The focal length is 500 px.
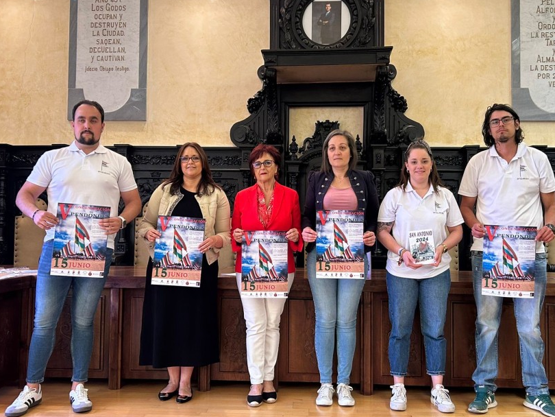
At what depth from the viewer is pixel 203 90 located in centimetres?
490

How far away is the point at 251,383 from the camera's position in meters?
2.97

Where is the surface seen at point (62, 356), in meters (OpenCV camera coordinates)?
(-1.35, 0.92, 3.20)

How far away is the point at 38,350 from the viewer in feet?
8.88

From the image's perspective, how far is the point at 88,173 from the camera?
2691mm

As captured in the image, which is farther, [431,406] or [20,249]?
[20,249]

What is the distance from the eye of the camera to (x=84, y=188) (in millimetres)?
2676

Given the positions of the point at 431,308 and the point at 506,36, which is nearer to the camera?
the point at 431,308

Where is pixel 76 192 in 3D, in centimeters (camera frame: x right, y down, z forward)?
(-106, -9, 267)

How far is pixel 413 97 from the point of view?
474 cm

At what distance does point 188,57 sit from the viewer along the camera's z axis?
492 cm

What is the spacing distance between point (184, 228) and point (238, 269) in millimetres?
384

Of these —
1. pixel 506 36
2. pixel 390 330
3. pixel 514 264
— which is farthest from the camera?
pixel 506 36

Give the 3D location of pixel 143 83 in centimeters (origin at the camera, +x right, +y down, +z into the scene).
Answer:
(-132, -123, 493)

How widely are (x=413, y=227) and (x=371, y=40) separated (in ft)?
7.71

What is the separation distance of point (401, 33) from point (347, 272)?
3033 millimetres

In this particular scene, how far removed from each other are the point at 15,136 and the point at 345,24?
3403 mm

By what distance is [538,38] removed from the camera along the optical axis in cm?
464

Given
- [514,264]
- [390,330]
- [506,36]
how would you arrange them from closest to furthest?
[514,264], [390,330], [506,36]

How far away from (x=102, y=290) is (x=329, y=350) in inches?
51.7

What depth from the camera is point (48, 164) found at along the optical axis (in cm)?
272

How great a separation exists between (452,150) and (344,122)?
1.03 meters

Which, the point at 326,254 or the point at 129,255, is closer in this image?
the point at 326,254
